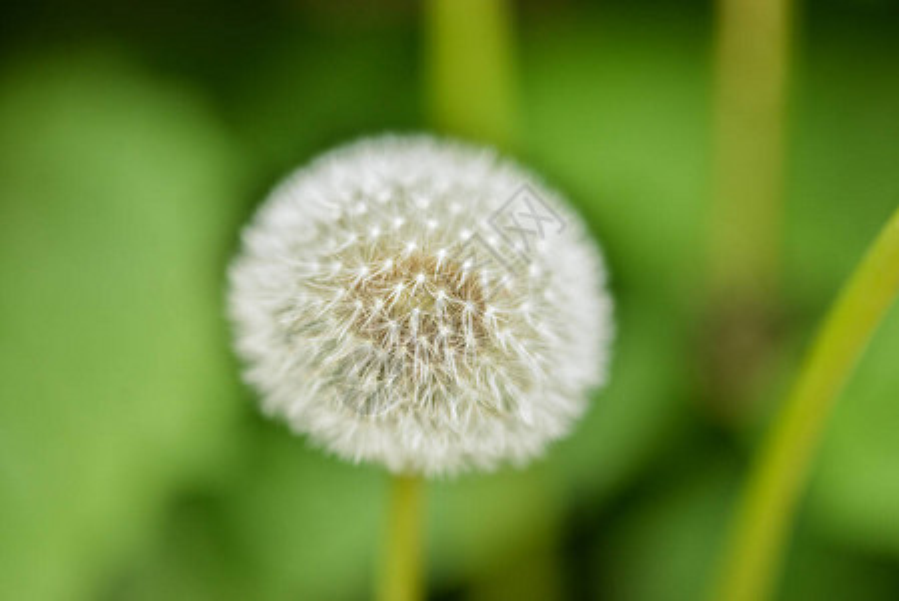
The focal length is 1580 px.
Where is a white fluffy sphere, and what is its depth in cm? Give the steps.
Pixel: (421, 305)
Edge pixels: (237, 261), (605, 353)
Span in pixels = √((605 − 237)² + (353 − 261)²) = 379 px
Actual span ≈ 4.4 cm
Depth = focal length × actual span / span in pixels = 1580 × 4.4 / 379 = 18.3 cm
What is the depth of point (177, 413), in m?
0.230
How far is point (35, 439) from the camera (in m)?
0.228
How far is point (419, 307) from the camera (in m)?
0.178
